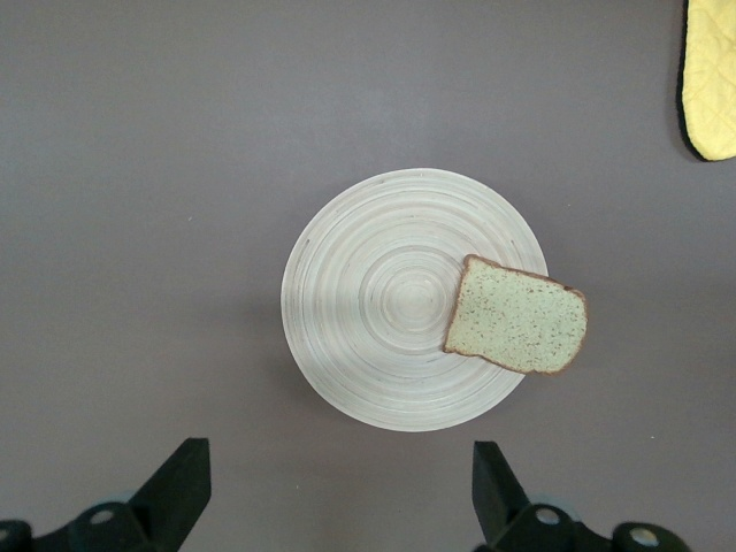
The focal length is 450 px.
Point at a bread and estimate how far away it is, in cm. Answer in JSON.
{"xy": [518, 319], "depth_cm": 48.8}
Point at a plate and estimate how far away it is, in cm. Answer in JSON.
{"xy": [374, 267], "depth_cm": 51.2}
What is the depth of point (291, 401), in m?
0.551
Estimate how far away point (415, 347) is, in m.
0.531
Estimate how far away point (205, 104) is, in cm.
48.7
